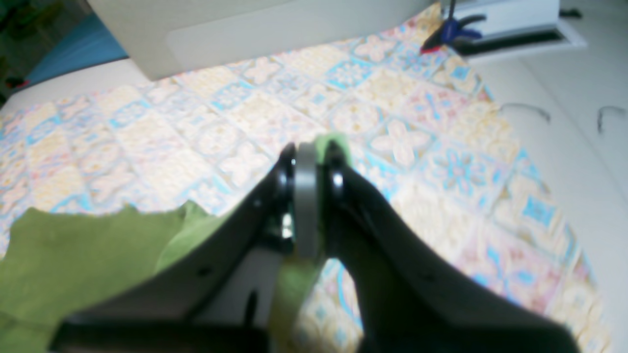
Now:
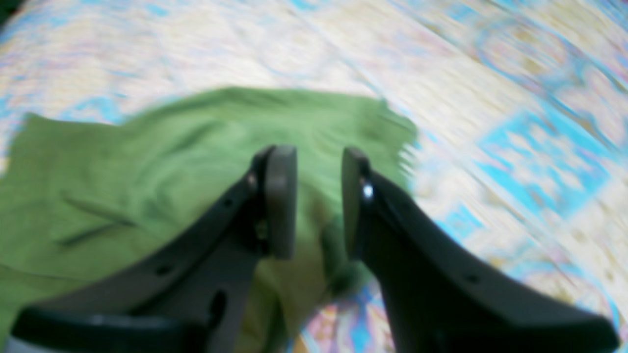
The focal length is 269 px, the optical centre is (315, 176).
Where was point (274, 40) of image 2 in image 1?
[204, 134]
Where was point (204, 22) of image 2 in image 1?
[155, 128]
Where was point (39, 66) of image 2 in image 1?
[25, 179]
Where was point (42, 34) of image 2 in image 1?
[25, 153]
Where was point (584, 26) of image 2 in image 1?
[386, 98]
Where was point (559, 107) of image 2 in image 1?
[371, 148]
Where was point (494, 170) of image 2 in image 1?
hidden
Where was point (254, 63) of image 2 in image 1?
[191, 151]
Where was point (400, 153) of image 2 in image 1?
hidden
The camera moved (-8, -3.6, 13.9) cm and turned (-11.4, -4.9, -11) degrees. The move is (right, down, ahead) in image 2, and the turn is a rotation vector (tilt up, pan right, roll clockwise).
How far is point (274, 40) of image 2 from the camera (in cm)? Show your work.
In image 1: (204, 134)
Lens distortion: small
Corrected for the turn = (204, 134) rotated by (11.4, 4.9, 11) degrees = (240, 60)
Shift in x = 240 - 274 = -34 px
Pixels from centre = 240 - 315 = -75 px
Depth = (focal length · move right - pixels from centre · move ahead) / shift = (269 · (-8) - (-75) · 13.9) / (-34) = (-2152 - (-1042.5)) / (-34) = -1109.5 / (-34) = 32.6 cm
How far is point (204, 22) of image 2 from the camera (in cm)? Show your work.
In image 1: (155, 128)
Lens distortion: small
Corrected for the turn = (155, 128) rotated by (11.4, 4.9, 11) degrees = (192, 45)
Shift in y = 45 - 22 = 23 px
Pixels from centre = 45 - 176 = -131 px
Depth = (focal length · move down - pixels from centre · move ahead) / shift = (269 · (-3.6) - (-131) · 13.9) / 23 = (-968.4 - (-1820.9)) / 23 = 852.5 / 23 = 37.1 cm
